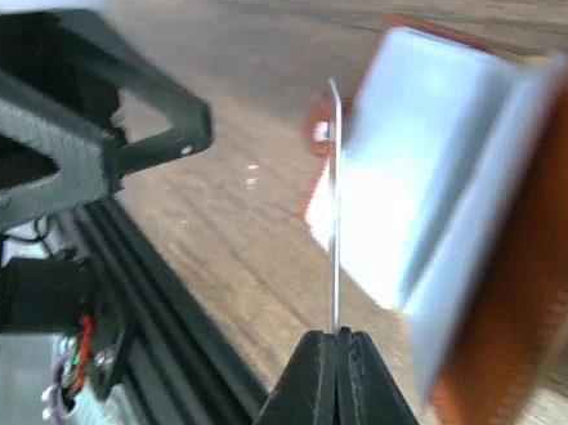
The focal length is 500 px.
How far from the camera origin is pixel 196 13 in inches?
15.25

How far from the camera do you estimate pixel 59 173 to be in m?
0.137

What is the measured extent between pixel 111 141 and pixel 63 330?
353mm

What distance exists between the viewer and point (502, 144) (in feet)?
0.497

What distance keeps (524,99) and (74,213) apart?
464mm

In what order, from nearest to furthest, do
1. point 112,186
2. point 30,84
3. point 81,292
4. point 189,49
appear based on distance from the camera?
point 112,186 → point 30,84 → point 189,49 → point 81,292

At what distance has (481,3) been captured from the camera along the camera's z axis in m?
0.182

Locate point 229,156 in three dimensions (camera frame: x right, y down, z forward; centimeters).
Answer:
(-3.3, -3.5, 31.4)

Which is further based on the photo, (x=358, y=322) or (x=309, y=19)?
(x=309, y=19)

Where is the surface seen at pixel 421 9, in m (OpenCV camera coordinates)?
(0.059, -0.087, 0.205)

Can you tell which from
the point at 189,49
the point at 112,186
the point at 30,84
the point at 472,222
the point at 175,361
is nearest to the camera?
the point at 112,186

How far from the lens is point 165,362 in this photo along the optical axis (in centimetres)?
33.8

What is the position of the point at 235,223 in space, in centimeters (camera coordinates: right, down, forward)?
(-2.8, 0.6, 29.9)

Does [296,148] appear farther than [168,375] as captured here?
No

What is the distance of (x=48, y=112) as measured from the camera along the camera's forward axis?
0.133 meters

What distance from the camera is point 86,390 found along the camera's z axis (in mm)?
431

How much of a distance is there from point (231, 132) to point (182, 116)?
0.499ft

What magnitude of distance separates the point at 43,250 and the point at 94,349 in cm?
19.1

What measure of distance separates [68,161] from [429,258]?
11.7 centimetres

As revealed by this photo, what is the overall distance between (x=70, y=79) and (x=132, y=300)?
23.5 centimetres

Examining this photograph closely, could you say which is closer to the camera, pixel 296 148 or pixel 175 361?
pixel 296 148

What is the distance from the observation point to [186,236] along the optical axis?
345mm

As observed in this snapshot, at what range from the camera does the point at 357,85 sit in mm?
231
